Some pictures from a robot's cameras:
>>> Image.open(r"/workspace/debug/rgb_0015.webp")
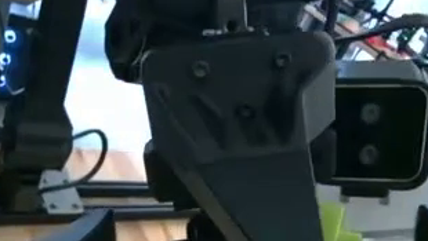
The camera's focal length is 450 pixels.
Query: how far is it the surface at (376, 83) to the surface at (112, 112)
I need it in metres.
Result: Best guess: 2.213m.
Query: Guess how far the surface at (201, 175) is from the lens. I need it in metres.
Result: Roughly 0.109m.
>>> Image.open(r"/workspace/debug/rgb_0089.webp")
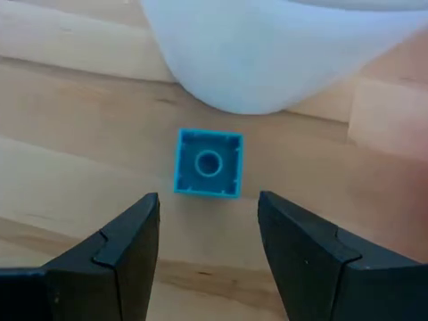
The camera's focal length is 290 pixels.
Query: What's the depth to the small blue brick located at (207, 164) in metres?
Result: About 0.146m.
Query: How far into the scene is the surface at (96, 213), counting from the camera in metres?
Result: I'd say 0.157m.
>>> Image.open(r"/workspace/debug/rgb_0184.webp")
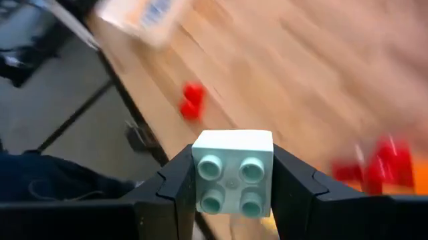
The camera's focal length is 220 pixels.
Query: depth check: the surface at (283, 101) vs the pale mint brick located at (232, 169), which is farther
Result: I think the surface at (283, 101).
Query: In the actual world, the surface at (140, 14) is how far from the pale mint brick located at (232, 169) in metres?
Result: Around 0.511m, point to point.
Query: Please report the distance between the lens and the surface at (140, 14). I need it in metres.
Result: I'd estimate 0.493m.
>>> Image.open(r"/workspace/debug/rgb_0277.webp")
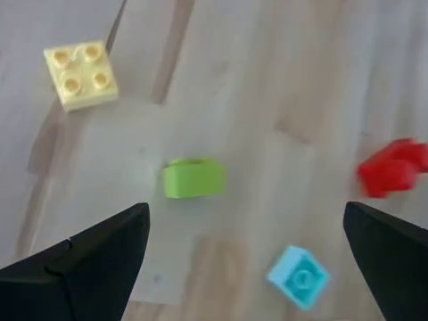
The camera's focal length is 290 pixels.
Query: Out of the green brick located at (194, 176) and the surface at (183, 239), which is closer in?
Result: Pretty sure it's the green brick located at (194, 176).
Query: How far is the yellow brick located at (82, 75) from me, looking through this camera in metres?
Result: Approximately 0.165m.
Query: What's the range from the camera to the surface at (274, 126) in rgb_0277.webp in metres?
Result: The depth is 0.231m.
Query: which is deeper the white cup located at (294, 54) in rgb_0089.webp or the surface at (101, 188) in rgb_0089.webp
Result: Looks like the surface at (101, 188) in rgb_0089.webp.
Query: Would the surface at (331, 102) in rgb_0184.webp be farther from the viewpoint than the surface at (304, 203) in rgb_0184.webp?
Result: yes
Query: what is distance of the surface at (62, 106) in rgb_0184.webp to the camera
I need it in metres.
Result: Around 1.744m.
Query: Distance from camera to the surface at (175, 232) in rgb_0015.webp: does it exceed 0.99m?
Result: no
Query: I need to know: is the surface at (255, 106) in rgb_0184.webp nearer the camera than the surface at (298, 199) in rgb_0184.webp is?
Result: no
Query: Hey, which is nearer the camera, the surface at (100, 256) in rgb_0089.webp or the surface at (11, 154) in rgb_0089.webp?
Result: Pretty sure it's the surface at (100, 256) in rgb_0089.webp.
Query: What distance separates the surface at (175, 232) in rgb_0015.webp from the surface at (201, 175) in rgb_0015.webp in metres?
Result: Roughly 0.633m.
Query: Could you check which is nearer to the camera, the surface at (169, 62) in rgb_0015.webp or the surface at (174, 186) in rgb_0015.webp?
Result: It looks like the surface at (169, 62) in rgb_0015.webp is nearer.
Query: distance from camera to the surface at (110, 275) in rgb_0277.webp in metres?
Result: Roughly 0.078m.
